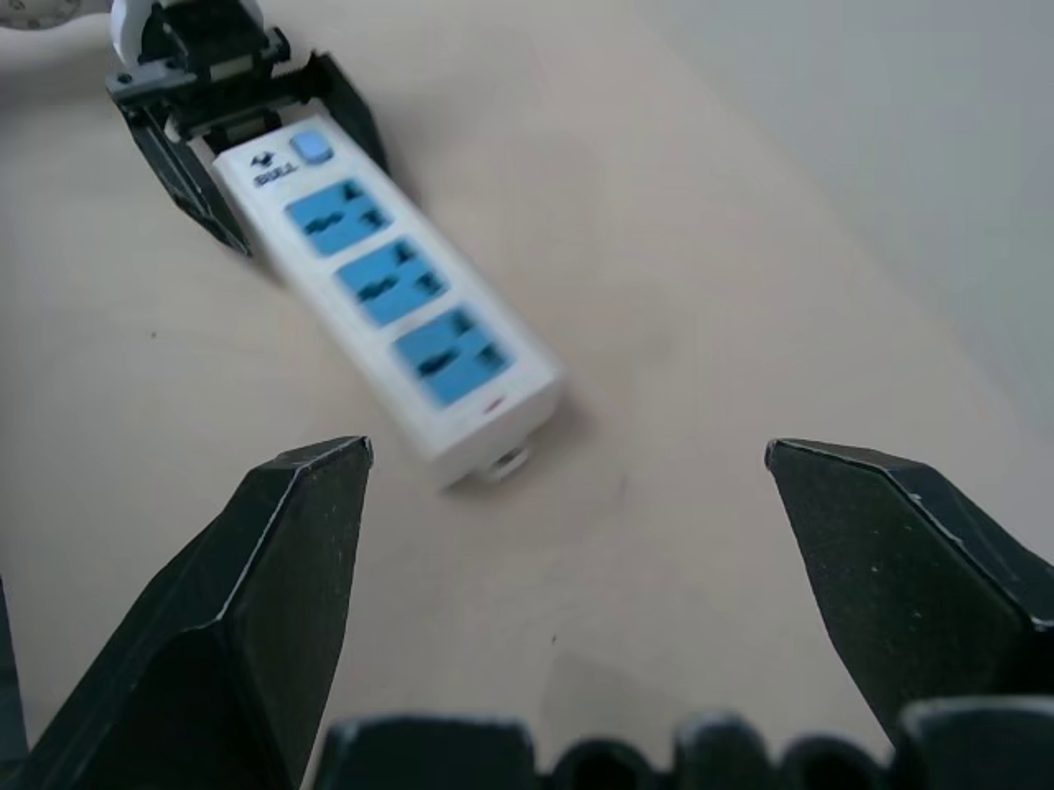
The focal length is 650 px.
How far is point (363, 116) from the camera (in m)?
0.299
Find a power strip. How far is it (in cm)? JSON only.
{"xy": [463, 374], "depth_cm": 23.0}
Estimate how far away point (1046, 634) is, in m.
0.056
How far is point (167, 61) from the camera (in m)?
0.267
